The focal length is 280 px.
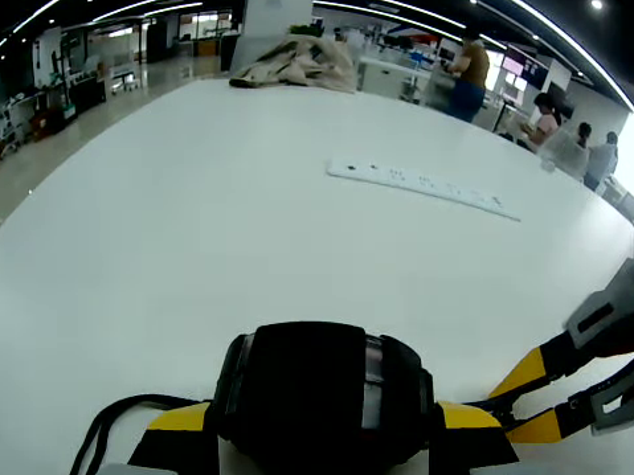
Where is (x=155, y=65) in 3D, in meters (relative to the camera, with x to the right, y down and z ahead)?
(-3.289, -3.589, 4.205)

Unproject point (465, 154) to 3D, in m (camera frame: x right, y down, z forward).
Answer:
(0.307, -0.186, 0.516)

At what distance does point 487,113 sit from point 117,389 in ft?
12.205

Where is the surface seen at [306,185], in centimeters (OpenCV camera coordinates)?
(-1.2, -5.7, 30.5)

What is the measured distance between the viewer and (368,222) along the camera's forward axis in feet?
0.879

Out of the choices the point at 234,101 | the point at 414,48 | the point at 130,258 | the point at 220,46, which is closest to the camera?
the point at 130,258

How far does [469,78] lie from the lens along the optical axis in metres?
2.057

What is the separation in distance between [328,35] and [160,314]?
5668 millimetres

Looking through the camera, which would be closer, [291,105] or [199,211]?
[199,211]

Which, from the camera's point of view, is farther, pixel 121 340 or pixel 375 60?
pixel 375 60

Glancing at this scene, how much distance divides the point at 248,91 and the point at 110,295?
612mm

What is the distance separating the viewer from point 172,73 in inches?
158.13

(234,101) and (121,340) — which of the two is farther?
(234,101)

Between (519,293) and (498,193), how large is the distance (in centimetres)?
23.9

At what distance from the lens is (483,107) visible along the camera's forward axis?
2.657 meters

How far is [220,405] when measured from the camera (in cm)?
8.1

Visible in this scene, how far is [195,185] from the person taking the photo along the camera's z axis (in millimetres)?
283

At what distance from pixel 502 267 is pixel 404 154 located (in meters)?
0.248

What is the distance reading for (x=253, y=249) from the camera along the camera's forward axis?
22.2cm

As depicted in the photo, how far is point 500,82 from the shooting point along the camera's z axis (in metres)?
2.585

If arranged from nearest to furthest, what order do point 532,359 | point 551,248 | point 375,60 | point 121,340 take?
point 532,359 → point 121,340 → point 551,248 → point 375,60

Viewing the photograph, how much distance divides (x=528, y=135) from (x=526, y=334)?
2.997 m

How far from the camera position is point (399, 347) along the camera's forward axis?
0.087 metres
